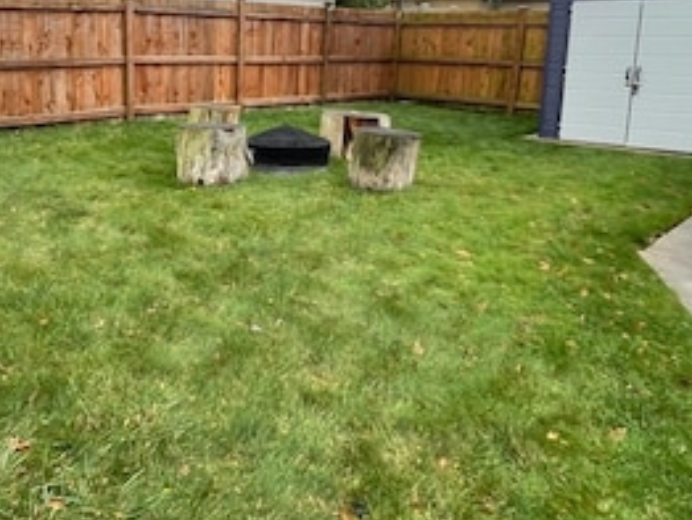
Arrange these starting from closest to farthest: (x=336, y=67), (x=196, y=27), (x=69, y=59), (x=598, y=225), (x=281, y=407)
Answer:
(x=281, y=407), (x=598, y=225), (x=69, y=59), (x=196, y=27), (x=336, y=67)

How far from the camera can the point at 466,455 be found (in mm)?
2939

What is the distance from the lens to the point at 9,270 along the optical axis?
390cm

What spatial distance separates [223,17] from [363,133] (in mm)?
5165

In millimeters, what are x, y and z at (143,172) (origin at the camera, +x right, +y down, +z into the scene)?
(-2006, -858, 6601)

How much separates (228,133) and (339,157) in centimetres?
191

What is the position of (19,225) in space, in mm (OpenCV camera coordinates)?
(-2379, -234, 4701)

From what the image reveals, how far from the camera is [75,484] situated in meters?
2.37

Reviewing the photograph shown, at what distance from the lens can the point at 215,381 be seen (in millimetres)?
3131

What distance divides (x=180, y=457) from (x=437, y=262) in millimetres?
2741

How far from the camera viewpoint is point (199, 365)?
3232mm

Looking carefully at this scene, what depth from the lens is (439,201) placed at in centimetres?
657

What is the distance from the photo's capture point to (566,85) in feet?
35.2

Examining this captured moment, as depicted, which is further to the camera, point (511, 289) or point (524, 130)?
point (524, 130)

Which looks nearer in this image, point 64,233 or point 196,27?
point 64,233

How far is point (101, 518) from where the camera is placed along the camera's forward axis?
2.26 metres

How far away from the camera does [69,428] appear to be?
2629 millimetres

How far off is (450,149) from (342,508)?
732 cm

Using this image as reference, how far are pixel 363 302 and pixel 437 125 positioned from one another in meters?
7.74

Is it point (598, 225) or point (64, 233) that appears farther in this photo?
point (598, 225)

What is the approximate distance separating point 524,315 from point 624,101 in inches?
282

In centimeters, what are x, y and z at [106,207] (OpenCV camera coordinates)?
(-194, -42, 537)

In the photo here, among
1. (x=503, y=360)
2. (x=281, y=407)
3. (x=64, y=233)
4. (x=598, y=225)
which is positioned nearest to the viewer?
(x=281, y=407)
